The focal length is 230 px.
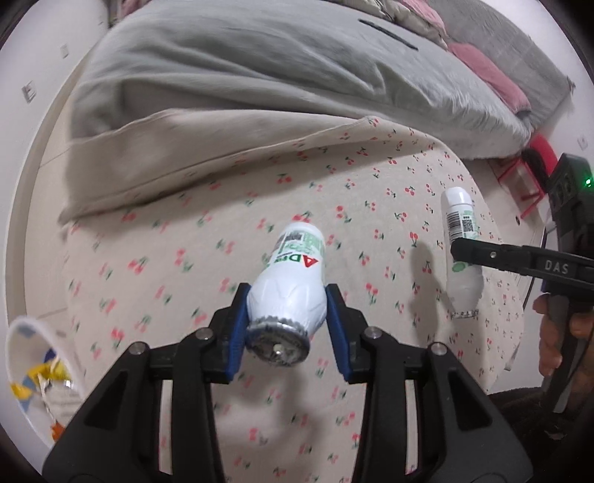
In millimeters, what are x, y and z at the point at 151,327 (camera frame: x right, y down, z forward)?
(-108, 73, 147)

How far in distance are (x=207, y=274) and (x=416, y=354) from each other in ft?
0.51

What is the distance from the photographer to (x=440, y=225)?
24.7cm

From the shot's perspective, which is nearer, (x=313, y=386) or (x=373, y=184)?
(x=313, y=386)

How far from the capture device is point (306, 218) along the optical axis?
0.689ft

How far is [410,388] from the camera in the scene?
15.5 cm

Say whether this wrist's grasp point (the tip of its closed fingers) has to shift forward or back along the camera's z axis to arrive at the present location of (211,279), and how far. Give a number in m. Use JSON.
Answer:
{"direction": "forward", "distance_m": 0.042}

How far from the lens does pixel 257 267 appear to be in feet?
0.60

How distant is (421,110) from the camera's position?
26.3 centimetres

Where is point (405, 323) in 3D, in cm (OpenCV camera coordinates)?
(11.5, 8.6, 19.0)

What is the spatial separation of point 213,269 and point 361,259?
5.23 inches

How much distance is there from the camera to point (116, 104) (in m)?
0.10

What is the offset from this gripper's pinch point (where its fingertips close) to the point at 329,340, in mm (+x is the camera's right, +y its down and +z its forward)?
(35, 52, 42)

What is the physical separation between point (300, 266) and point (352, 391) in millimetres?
135

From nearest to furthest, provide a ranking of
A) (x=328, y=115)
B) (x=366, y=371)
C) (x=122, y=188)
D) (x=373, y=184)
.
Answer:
(x=366, y=371) → (x=122, y=188) → (x=328, y=115) → (x=373, y=184)

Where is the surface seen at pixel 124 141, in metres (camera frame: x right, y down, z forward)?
(-0.113, -0.064, 0.118)

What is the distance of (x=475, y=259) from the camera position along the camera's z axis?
13.9 centimetres

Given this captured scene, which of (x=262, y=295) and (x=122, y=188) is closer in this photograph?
(x=262, y=295)

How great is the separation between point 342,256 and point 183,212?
14.8cm

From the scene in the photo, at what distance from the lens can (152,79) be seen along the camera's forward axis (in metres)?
0.11

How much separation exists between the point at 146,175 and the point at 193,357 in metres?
0.14

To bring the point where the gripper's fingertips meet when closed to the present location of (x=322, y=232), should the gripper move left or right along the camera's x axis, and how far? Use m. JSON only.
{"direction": "right", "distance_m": 0.031}

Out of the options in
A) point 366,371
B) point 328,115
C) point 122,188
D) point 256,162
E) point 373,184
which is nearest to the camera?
point 366,371

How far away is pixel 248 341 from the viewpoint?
91 millimetres

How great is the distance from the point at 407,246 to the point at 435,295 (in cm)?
6.6

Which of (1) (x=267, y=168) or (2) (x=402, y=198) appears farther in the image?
(2) (x=402, y=198)

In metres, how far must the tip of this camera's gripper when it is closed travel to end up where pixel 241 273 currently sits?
0.06
